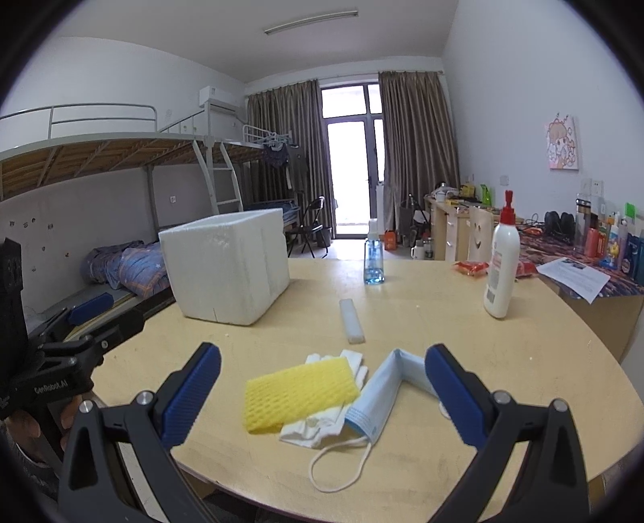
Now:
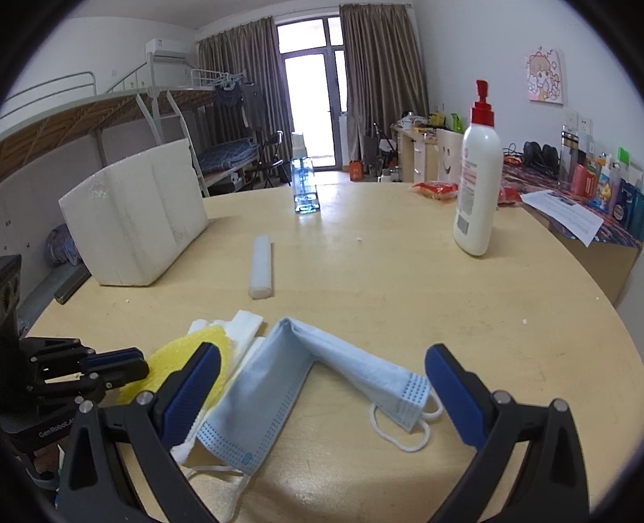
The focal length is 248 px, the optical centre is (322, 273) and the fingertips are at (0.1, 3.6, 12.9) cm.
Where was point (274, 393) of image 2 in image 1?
[387, 394]
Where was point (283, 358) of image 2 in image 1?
[394, 373]
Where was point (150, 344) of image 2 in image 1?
[265, 369]
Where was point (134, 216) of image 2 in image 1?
[246, 268]
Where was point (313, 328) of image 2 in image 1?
[413, 355]
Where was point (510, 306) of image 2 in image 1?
[523, 351]
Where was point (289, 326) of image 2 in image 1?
[398, 353]
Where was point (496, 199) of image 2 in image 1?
[515, 277]
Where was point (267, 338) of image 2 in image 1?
[387, 360]
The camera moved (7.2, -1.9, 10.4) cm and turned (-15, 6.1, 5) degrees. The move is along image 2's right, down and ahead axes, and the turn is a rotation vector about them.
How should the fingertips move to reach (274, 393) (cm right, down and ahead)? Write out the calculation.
In image 1: (387, 394)
Lens distortion: too large to triangulate
Depth by eye ≈ 12.6 cm
Right of the camera ≈ -2.7 cm
Down from the camera ≈ 6.7 cm
Offset = (right, down, depth) - fingertips = (-2.7, 6.7, 12.6) - (0.1, 3.6, 12.9) = (-2.8, 3.1, -0.3) cm
Is that point where the fingertips would close? no
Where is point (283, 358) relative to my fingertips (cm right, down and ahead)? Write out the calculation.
In image 1: (394, 373)
Lens distortion: too large to triangulate
Depth by eye ≈ 13.5 cm
Right of the camera ≈ -2.2 cm
Down from the camera ≈ 4.9 cm
Offset = (right, down, depth) - fingertips = (-2.2, 4.9, 13.5) - (0.1, 3.6, 12.9) = (-2.3, 1.3, 0.6) cm
Is that point where the fingertips would close? maybe
